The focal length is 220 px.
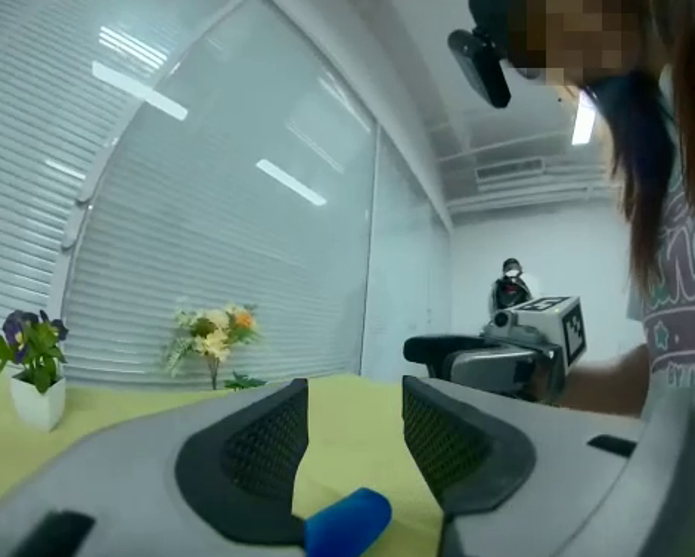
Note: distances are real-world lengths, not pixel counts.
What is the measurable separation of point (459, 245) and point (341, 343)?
2.73 metres

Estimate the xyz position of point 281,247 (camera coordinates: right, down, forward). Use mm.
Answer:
(-227, -105, 740)

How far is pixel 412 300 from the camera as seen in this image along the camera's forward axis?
1.65 metres

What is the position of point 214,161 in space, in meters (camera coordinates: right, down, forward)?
(-0.384, -0.333, 0.542)

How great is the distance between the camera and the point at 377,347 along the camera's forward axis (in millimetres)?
1202

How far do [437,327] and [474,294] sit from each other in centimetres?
97.1

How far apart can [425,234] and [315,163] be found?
1450 millimetres

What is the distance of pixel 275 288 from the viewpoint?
717 millimetres

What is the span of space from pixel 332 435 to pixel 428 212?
88.18 inches

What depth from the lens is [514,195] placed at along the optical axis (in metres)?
2.35

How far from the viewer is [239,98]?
1.902 ft

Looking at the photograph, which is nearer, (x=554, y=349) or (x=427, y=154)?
(x=554, y=349)

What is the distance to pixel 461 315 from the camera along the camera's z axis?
2768 millimetres

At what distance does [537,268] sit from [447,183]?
5.576ft

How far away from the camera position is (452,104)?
191.8 cm

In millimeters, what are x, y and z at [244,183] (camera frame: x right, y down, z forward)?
(-322, -291, 624)

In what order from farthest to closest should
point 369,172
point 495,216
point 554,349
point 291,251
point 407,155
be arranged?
1. point 495,216
2. point 407,155
3. point 369,172
4. point 291,251
5. point 554,349

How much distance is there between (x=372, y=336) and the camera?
1.17 meters

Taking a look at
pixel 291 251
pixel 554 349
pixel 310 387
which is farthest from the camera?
pixel 291 251

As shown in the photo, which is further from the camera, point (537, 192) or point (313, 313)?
point (537, 192)

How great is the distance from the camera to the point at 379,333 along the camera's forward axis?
1.24 metres

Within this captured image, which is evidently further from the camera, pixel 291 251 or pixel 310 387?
pixel 291 251

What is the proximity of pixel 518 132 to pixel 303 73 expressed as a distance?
2722 millimetres
